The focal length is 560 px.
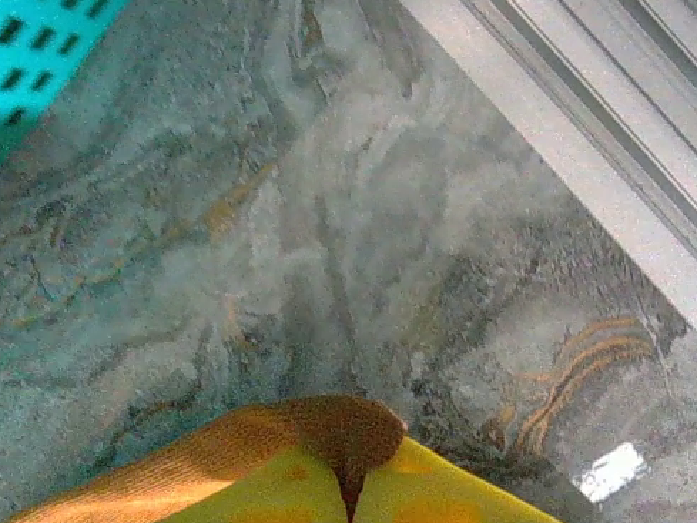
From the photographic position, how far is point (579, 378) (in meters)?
0.147

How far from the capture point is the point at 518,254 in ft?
0.471

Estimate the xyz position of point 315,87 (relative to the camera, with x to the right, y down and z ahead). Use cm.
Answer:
(-0.8, -4.4, 14.1)

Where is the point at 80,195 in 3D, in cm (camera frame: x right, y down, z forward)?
(-7.2, -1.8, 14.9)

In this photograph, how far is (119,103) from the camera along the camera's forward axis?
14.5 centimetres

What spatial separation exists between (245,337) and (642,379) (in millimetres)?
106

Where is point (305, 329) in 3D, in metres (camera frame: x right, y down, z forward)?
(-0.012, 0.018, 0.150)

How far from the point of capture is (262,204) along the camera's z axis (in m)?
0.146

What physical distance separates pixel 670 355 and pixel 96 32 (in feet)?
0.540

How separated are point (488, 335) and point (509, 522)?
0.277ft

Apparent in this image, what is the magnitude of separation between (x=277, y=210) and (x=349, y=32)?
4.8 centimetres

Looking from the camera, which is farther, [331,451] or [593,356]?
[593,356]

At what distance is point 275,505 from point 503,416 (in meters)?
0.095

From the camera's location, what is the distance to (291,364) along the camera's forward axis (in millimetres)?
152

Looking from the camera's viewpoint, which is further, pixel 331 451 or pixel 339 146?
pixel 339 146

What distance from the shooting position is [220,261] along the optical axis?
0.489 ft

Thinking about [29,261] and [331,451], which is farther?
[29,261]

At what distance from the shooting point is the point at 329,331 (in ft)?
0.492

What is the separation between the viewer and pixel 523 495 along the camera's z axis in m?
0.153

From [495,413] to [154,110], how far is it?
0.397ft

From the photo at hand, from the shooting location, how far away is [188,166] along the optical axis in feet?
0.479
